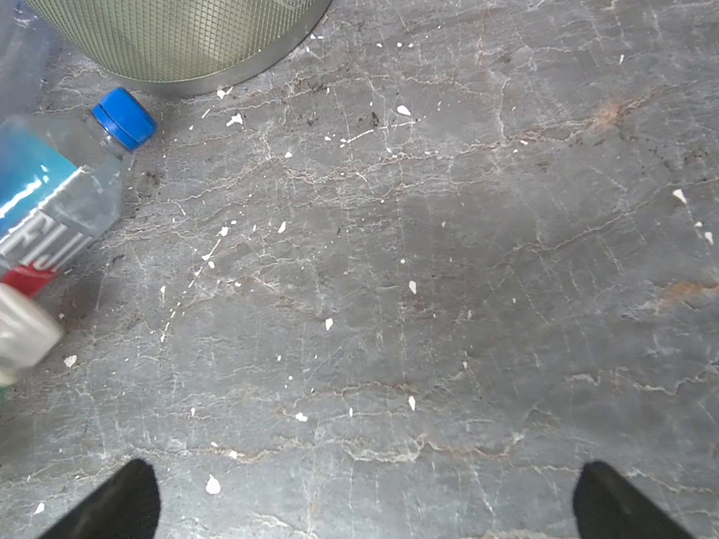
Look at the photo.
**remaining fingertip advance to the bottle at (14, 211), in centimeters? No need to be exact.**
14 cm

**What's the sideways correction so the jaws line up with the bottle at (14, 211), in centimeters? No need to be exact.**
18 cm to the left

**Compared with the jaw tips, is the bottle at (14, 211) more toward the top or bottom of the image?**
top

